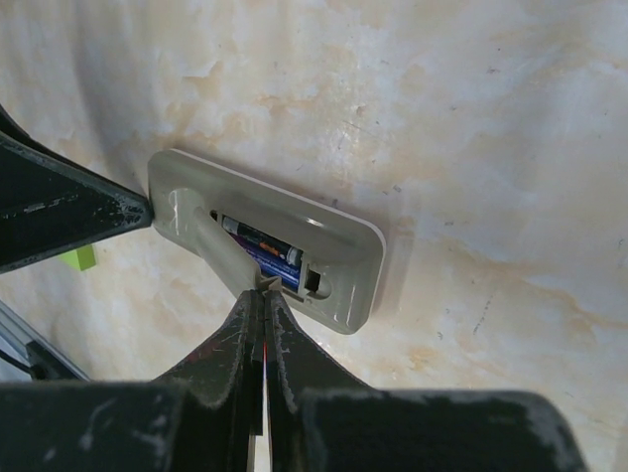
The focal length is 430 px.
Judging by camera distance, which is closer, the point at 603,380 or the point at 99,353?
the point at 603,380

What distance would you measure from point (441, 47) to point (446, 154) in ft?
0.11

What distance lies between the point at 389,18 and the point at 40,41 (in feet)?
0.81

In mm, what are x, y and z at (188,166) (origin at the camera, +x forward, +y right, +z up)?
(205, -61, 34)

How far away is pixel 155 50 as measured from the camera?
0.21 meters

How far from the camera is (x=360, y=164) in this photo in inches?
6.63

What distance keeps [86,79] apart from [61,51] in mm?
30

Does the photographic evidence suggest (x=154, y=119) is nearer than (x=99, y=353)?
Yes

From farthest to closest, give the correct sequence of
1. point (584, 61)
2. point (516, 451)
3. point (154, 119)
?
point (154, 119)
point (584, 61)
point (516, 451)

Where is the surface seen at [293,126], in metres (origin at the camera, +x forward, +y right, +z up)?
(0.180, -0.009, 0.046)

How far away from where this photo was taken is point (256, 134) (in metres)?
0.19

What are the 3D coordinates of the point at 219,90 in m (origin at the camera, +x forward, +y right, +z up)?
(0.195, -0.044, 0.067)

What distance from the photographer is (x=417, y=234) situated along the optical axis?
0.543ft

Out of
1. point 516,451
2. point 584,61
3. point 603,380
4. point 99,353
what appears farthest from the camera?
point 99,353

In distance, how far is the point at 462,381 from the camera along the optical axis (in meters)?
0.18

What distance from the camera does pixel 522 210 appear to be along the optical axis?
0.468 feet

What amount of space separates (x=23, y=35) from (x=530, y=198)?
12.77 inches

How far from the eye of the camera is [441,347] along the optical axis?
17.6cm

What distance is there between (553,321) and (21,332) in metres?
0.58

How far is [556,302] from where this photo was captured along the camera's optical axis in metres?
0.15

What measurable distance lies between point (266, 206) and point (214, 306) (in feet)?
0.33

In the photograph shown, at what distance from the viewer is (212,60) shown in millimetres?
192

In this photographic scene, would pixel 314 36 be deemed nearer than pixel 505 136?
No
